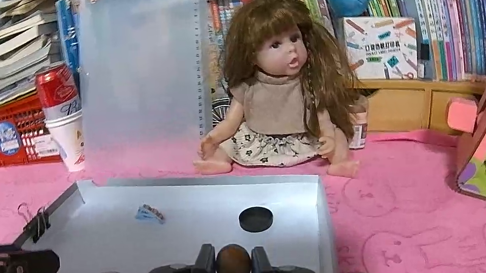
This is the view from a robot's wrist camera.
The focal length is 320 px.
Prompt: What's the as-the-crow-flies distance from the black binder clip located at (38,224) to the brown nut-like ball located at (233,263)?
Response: Roughly 27 centimeters.

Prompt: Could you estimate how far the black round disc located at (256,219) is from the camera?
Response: Roughly 31 centimeters.

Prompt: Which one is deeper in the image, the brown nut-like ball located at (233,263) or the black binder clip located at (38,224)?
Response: The black binder clip.

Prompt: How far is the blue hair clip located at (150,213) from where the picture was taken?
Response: Roughly 32 centimeters.

